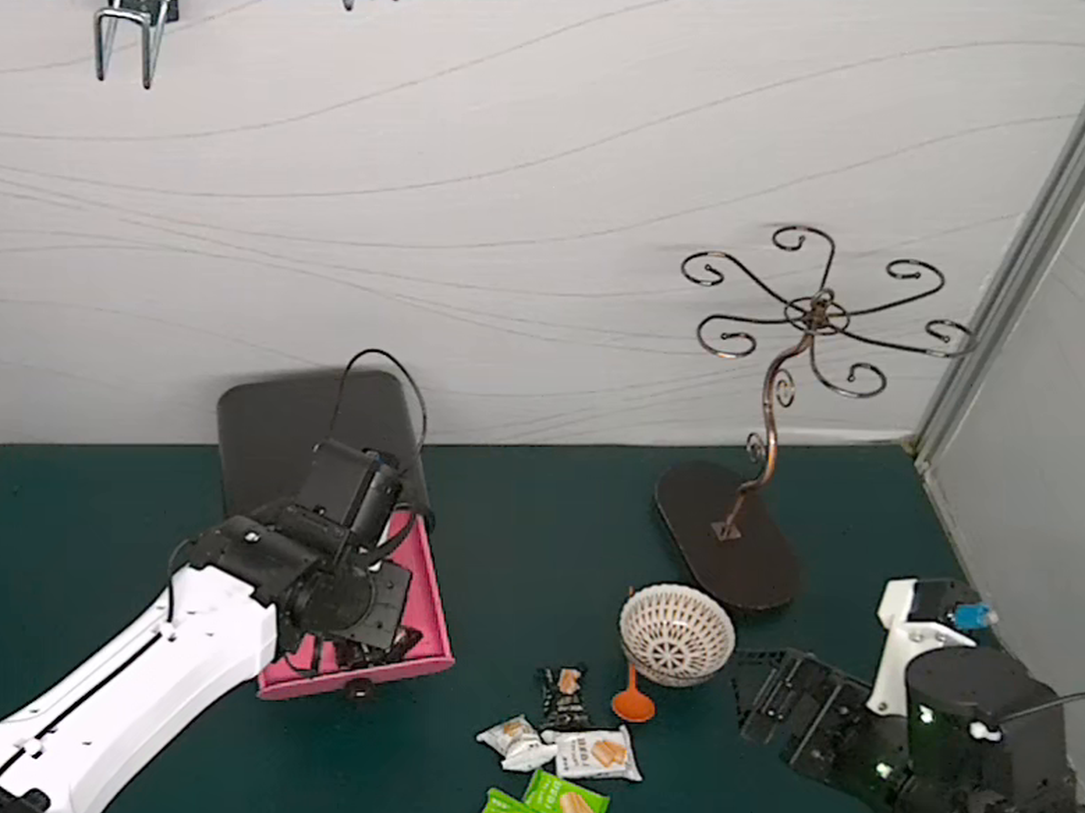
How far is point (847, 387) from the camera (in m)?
0.827
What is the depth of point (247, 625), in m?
0.581
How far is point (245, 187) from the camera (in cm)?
100.6
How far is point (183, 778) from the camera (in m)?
0.963
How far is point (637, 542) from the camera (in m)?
1.160
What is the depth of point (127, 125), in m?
0.961
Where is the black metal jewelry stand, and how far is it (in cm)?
(747, 567), 111.0 cm
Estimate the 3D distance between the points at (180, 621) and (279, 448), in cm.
48.8
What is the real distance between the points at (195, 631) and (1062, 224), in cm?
96.9
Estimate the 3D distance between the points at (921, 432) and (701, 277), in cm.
50.0
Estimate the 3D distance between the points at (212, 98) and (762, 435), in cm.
61.7
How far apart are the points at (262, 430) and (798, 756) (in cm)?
63.9
